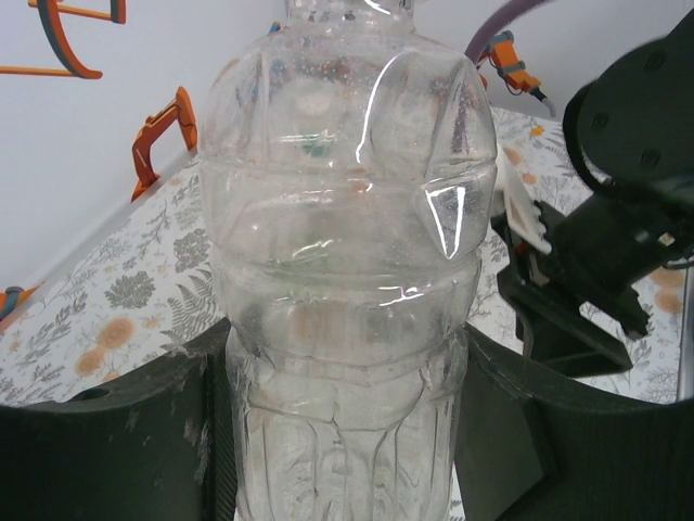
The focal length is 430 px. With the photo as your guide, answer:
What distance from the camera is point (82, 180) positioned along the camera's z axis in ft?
1.907

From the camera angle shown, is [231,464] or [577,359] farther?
[577,359]

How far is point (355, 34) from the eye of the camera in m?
0.094

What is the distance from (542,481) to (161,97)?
717 millimetres

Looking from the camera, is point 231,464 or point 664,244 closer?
point 231,464

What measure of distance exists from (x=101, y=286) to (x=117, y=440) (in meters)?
0.556

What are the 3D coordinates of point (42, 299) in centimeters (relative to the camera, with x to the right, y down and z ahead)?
(-38.2, 4.8, 53.6)

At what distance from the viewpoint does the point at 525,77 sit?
29.03 inches

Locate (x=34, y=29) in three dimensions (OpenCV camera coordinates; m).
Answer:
(-0.344, -0.258, 0.469)

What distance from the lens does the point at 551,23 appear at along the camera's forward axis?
2.168 ft

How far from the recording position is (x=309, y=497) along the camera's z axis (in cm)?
10.7

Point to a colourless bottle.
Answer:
(347, 217)

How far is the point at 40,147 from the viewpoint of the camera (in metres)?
0.516

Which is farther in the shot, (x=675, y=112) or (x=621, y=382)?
(x=621, y=382)

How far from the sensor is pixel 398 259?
0.301ft

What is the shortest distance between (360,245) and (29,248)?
0.615 metres

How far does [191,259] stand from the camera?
22.05 inches
